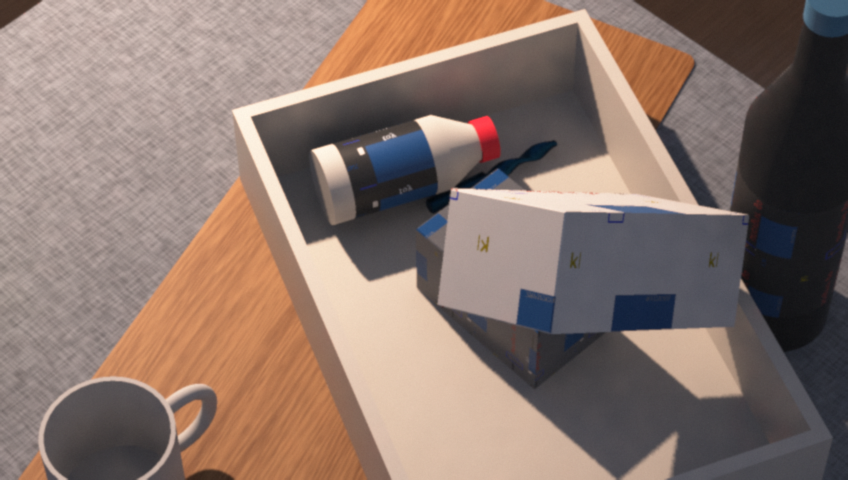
The scene depth at the box near (591, 261) is 4ft.
The bottle near (798, 181) has a depth from the camera of 4ft.
The segment joining the box near (591, 261) and the spot at pixel (727, 142) has a length of 1ft.
The z-distance from the camera to the mug near (120, 431) is 5ft.
The spot at pixel (391, 220) sits 5ft from the camera.
The camera sees the spot at pixel (229, 255) at a depth of 5ft.
The actual distance between the bottle near (798, 181) and the spot at pixel (391, 220) is close to 1ft.
